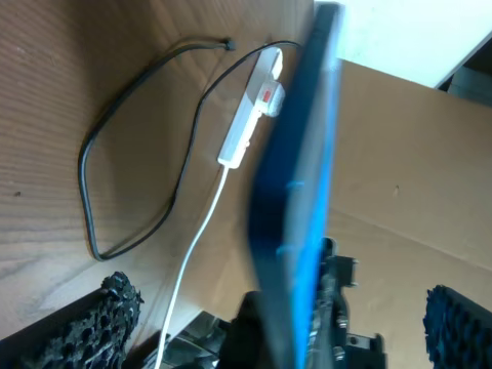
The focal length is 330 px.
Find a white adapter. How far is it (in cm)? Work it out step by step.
Location: (262, 97)
Edges: (234, 169), (281, 52)
Span in pixels = √((281 - 234)² + (169 - 52)²) = 126 px
True span ≈ 20.1 cm
Depth = focal length · true span / span in pixels = 330 · 20.1 / 126 = 52.6 cm
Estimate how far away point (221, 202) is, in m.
0.660
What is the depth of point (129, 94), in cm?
26.0
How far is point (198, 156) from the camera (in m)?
0.452
